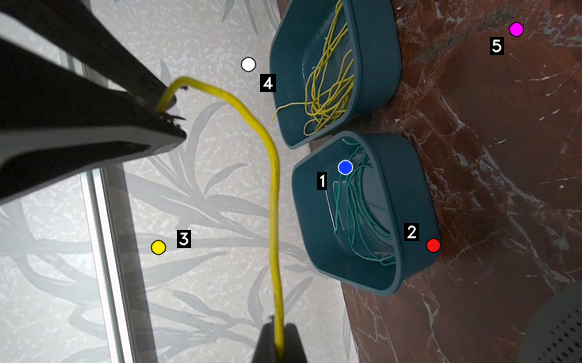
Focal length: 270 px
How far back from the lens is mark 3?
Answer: 0.471 m
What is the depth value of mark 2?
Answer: 0.263 m
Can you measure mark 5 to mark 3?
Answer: 0.524 m
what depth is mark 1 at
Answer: 0.412 m
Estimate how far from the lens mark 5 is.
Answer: 0.187 m
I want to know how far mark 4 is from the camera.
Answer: 0.565 m
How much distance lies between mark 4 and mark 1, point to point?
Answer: 0.313 m
